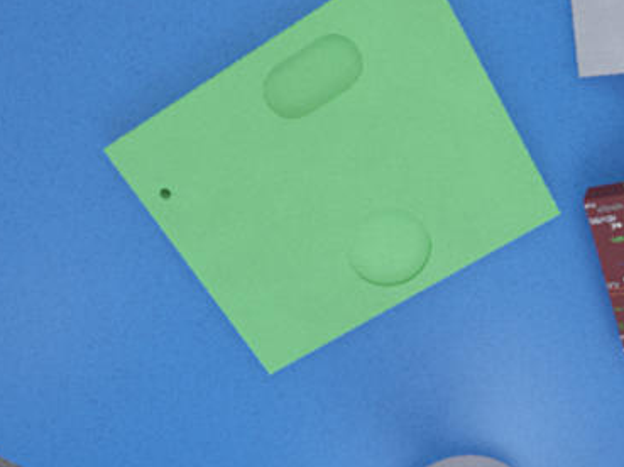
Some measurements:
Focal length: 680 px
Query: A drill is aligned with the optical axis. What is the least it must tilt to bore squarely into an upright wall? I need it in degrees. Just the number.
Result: 70
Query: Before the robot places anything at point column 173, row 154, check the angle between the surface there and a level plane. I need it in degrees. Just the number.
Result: 0
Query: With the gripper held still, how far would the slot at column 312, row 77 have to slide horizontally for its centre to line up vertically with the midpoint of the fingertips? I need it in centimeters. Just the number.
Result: 6
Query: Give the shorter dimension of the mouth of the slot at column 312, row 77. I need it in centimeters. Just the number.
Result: 3
